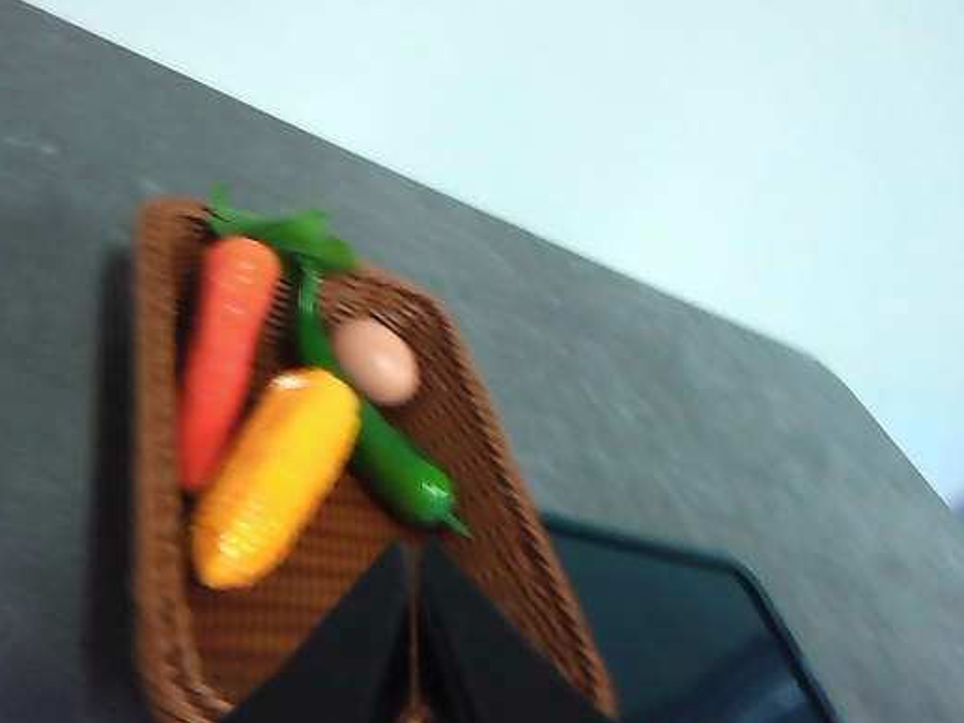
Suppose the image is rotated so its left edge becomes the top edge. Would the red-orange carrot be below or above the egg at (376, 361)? above
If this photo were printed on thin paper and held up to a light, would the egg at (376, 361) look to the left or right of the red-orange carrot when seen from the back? left
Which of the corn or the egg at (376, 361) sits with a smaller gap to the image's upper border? the egg
